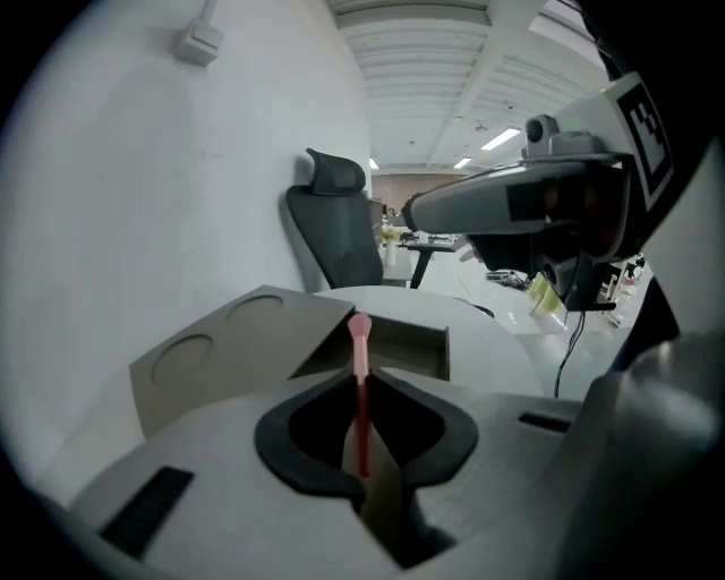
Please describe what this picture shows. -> A wide-angle view shows a gripper holding a slender pink object above a pale table with an open brownish-grey box, with an office chair and a robotic arm in a bright room beyond.
Estimate how far from the lens the spot at (274, 266) is. No need to be exact. -> 48 cm
Please tell me whether the spot at (292, 254) or the spot at (468, 291) is farther from the camera. -> The spot at (468, 291)
Compute the depth of the spot at (440, 290) in camera coordinates. No need to be exact. -> 226 cm
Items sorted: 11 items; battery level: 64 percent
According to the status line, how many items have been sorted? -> The status line reports that 11 items have been sorted.
Distance of the brown cardboard box near (227, 346) from the lens? No need to be exact. -> 14 cm
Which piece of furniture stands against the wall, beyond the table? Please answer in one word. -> Chair
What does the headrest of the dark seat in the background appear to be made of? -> It appears to be made of black mesh fabric.
